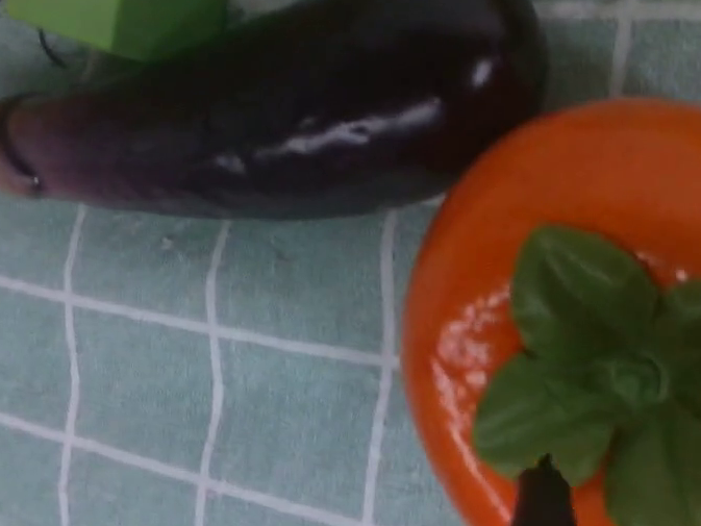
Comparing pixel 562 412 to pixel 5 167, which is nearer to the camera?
pixel 562 412

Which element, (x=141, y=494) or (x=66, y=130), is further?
(x=141, y=494)

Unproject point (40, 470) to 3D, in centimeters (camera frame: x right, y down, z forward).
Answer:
(-8.8, 5.9, 27.8)

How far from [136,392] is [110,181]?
0.07 m

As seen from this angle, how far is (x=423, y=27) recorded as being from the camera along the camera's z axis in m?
0.17

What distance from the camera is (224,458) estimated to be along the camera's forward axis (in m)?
0.24

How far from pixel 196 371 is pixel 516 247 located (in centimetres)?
12.8

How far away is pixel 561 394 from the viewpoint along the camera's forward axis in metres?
0.14

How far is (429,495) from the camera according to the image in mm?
219

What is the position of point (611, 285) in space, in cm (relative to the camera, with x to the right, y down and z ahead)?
(3.8, 0.3, 13.5)

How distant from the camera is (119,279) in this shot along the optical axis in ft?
0.85

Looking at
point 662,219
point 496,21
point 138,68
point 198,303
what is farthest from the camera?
point 198,303

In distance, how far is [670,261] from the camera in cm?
13.3

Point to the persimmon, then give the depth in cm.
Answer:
(667, 367), 13.3 cm

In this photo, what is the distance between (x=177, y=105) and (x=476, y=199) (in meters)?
0.08

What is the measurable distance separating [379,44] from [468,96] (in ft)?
0.06

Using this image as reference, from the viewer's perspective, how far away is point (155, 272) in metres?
0.25

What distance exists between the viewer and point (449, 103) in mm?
171

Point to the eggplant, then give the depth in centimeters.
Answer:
[280,108], 19.1 centimeters
